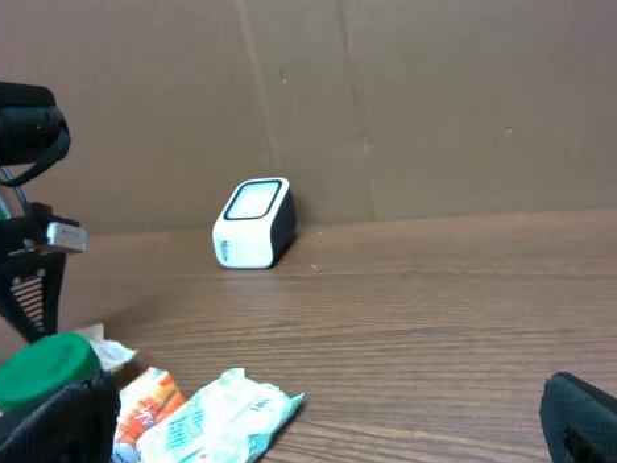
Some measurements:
[request] How far do the fingertips need to slide left or right to match up with the packet at column 212, row 437?
A. left: 90 mm
B. right: 90 mm
[reply] A
[request] Relative to where the hand is now, is the green-lidded jar at column 57, row 362 left or right?
A. right
B. left
[reply] B
[request] how far till the fingertips are even with the packet at column 212, row 437
A. 230 mm
B. 141 mm
C. 374 mm
D. 87 mm
[reply] B
